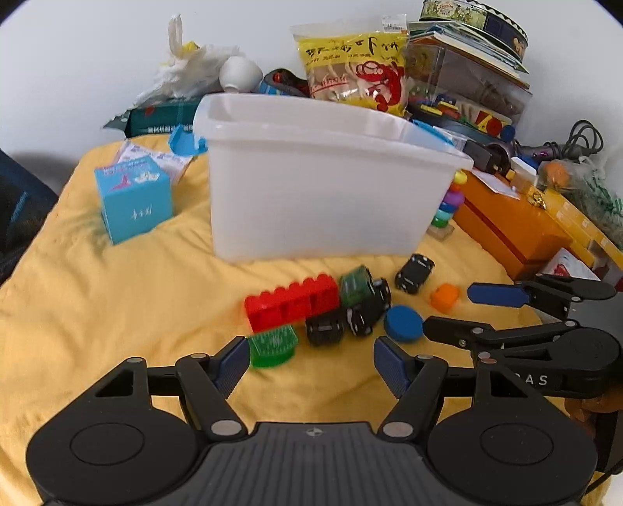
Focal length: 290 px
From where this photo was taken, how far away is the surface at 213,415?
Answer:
65 mm
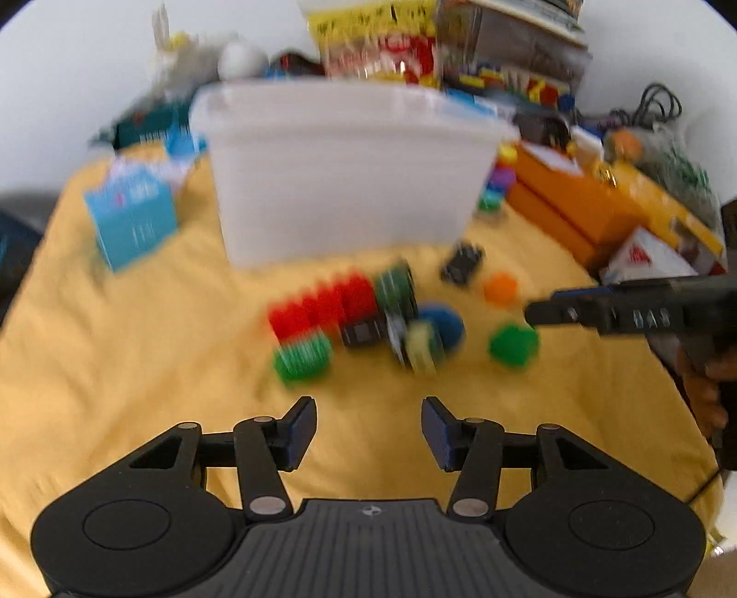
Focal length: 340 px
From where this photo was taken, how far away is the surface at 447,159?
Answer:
260 mm
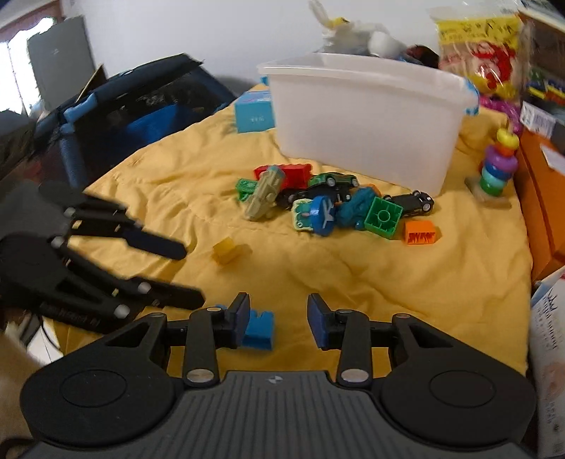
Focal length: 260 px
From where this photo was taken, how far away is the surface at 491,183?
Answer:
263 mm
